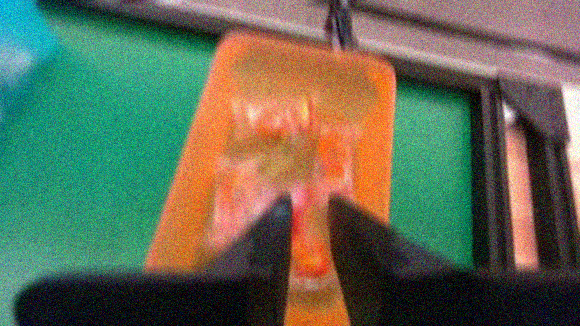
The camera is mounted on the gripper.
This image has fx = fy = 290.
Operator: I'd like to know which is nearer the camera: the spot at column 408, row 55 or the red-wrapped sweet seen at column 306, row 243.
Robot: Going with the red-wrapped sweet seen at column 306, row 243.
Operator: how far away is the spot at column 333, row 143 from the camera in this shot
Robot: About 246 millimetres from the camera.
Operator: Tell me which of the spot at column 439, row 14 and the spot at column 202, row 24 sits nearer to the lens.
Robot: That's the spot at column 202, row 24.
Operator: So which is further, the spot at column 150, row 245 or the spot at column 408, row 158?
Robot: The spot at column 408, row 158 is farther.
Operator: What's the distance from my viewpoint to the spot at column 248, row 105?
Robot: Somewhere near 250 millimetres.
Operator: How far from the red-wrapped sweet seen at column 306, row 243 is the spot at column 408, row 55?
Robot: 203 millimetres or so.
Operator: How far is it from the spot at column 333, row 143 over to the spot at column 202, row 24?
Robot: ~170 millimetres
